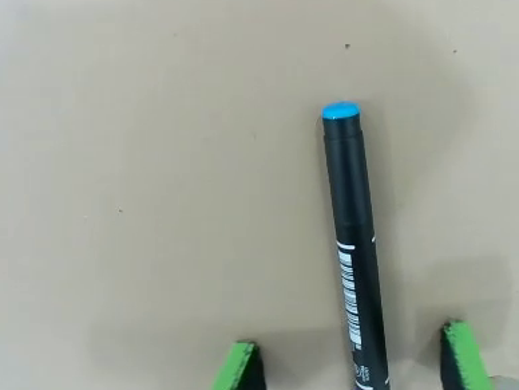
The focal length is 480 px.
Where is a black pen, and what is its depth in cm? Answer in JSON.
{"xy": [355, 283], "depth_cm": 13.1}
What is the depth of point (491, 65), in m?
0.114
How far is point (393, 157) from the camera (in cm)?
12.4
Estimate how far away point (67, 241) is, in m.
0.131
